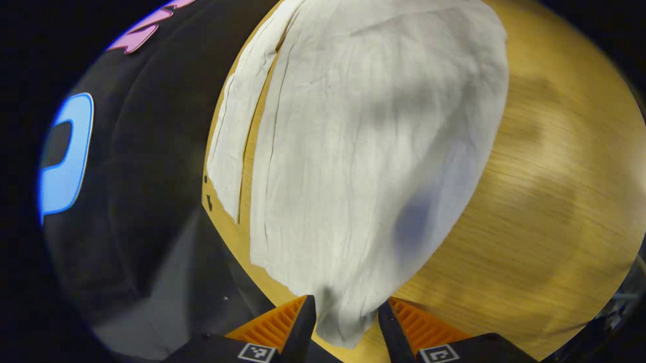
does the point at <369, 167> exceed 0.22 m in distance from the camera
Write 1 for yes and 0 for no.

0

